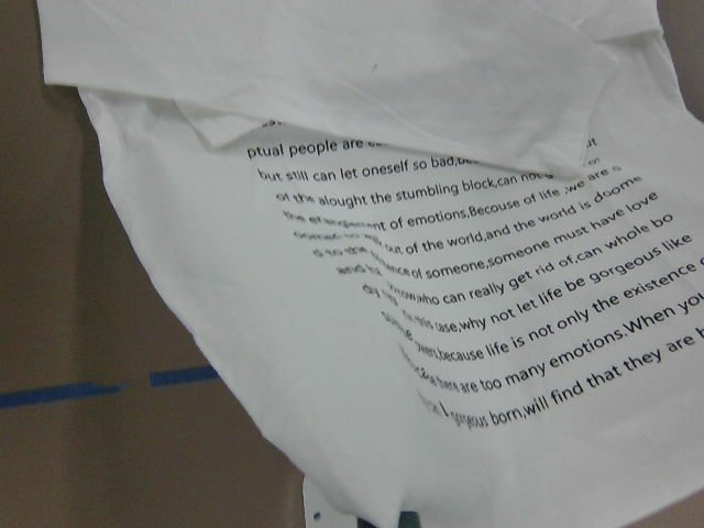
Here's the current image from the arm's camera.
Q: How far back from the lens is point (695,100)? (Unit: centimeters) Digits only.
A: 47.5
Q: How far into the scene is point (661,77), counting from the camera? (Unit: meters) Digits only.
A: 0.457
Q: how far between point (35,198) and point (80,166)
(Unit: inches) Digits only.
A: 1.3
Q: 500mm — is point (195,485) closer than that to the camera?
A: yes
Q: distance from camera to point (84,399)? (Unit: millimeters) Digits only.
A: 335
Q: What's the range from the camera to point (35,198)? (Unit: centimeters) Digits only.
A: 32.1
